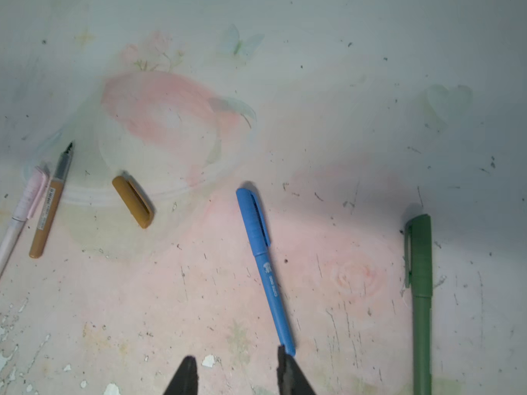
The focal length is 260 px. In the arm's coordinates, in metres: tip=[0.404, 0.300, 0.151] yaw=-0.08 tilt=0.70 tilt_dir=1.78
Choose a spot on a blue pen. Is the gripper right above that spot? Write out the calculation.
Blue pen: at (252, 214)
Spot straight below the gripper: (268, 315)
Error right in the image ≈ -0.011 m
Error up in the image ≈ 0.081 m
Image right, in the arm's axes = (cos(yaw), sin(yaw)) = (cos(-0.08), sin(-0.08)) = (0.997, -0.080)
Image up, in the arm's axes = (-sin(yaw), cos(yaw)) = (0.080, 0.997)
Move = error right * image right + error up * image up = -0.011 * (0.997, -0.080) + 0.081 * (0.080, 0.997) = (-0.004, 0.082) m
Goal = tip + move = (0.404, 0.300) + (-0.004, 0.082) = (0.400, 0.382) m
Distance to move = sqrt((-0.004)^2 + 0.082^2) = 0.082 m
Lined up (within 0.02 m)? 0.082 >= 0.02, so no
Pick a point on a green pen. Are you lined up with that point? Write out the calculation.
Green pen: at (418, 230)
Spot straight below the gripper: (268, 315)
Error right in the image ≈ 0.117 m
Error up in the image ≈ 0.063 m
Image right, in the arm's axes = (cos(yaw), sin(yaw)) = (cos(-0.08), sin(-0.08)) = (0.997, -0.080)
Image up, in the arm's axes = (-sin(yaw), cos(yaw)) = (0.080, 0.997)
Move = error right * image right + error up * image up = 0.117 * (0.997, -0.080) + 0.063 * (0.080, 0.997) = (0.122, 0.053) m
Goal = tip + move = (0.404, 0.300) + (0.122, 0.053) = (0.526, 0.353) m
Distance to move = sqrt(0.122^2 + 0.053^2) = 0.133 m
Lined up (within 0.02 m)? 0.133 >= 0.02, so no
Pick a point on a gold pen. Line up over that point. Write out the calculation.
Gold pen: at (63, 165)
Spot straight below the gripper: (268, 315)
Error right in the image ≈ -0.219 m
Error up in the image ≈ 0.145 m
Image right, in the arm's axes = (cos(yaw), sin(yaw)) = (cos(-0.08), sin(-0.08)) = (0.997, -0.080)
Image up, in the arm's axes = (-sin(yaw), cos(yaw)) = (0.080, 0.997)
Move = error right * image right + error up * image up = -0.219 * (0.997, -0.080) + 0.145 * (0.080, 0.997) = (-0.207, 0.162) m
Goal = tip + move = (0.404, 0.300) + (-0.207, 0.162) = (0.197, 0.462) m
Distance to move = sqrt((-0.207)^2 + 0.162^2) = 0.263 m
Lined up before the move (within 0.02 m)? 0.263 >= 0.02, so no
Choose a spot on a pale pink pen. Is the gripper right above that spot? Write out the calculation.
Pale pink pen: at (22, 214)
Spot straight below the gripper: (268, 315)
Error right in the image ≈ -0.263 m
Error up in the image ≈ 0.094 m
Image right, in the arm's axes = (cos(yaw), sin(yaw)) = (cos(-0.08), sin(-0.08)) = (0.997, -0.080)
Image up, in the arm's axes = (-sin(yaw), cos(yaw)) = (0.080, 0.997)
Move = error right * image right + error up * image up = -0.263 * (0.997, -0.080) + 0.094 * (0.080, 0.997) = (-0.255, 0.115) m
Goal = tip + move = (0.404, 0.300) + (-0.255, 0.115) = (0.149, 0.415) m
Distance to move = sqrt((-0.255)^2 + 0.115^2) = 0.280 m
Lined up (within 0.02 m)? 0.280 >= 0.02, so no
